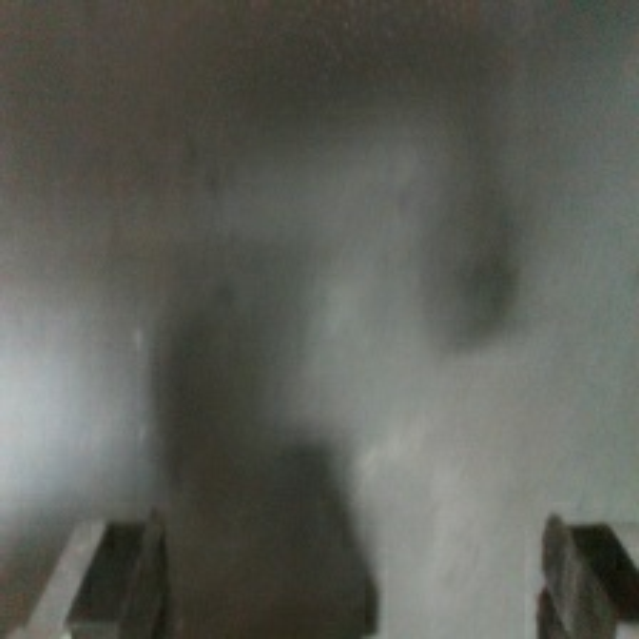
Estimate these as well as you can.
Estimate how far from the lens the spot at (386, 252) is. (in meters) 0.089
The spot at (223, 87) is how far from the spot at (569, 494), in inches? 3.9
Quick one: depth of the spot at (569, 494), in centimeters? 11.4
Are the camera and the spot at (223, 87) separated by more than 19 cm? No.
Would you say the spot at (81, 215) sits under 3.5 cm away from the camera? No.
